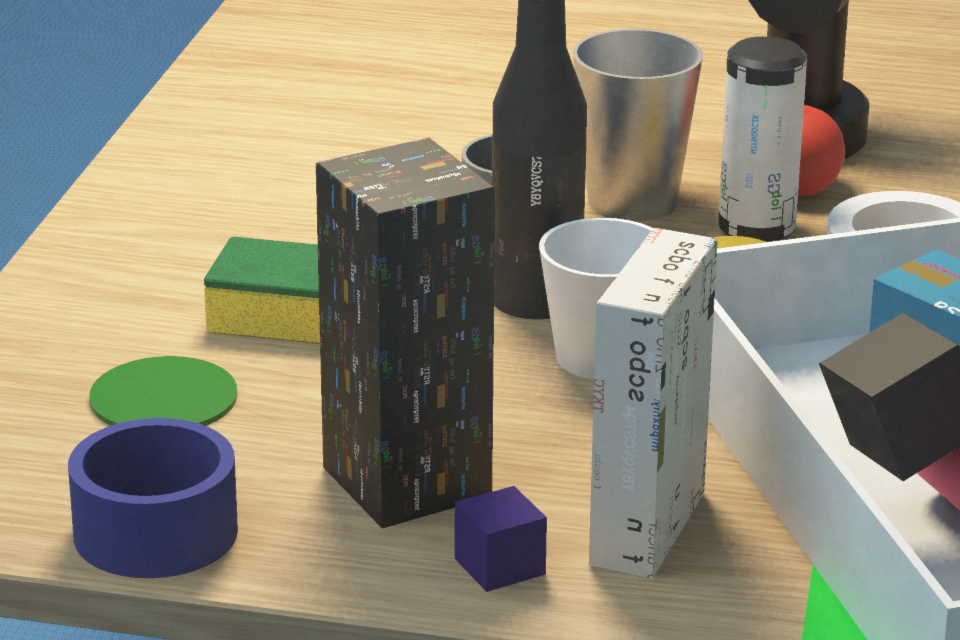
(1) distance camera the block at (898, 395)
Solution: roughly 1.44 m
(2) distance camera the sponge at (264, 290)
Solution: roughly 1.71 m
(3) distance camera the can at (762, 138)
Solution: roughly 1.81 m
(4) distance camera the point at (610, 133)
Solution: roughly 1.84 m
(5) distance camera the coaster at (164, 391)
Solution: roughly 1.66 m
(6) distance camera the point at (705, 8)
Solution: roughly 2.23 m
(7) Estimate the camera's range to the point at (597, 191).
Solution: roughly 1.88 m
